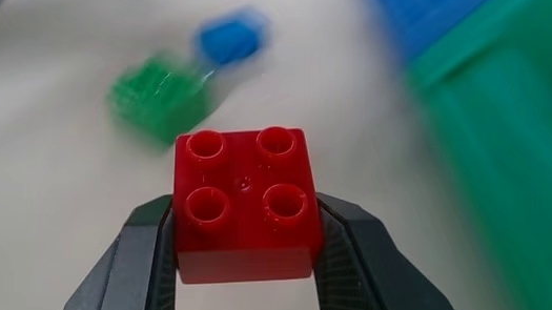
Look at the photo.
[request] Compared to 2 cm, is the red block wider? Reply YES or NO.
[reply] YES
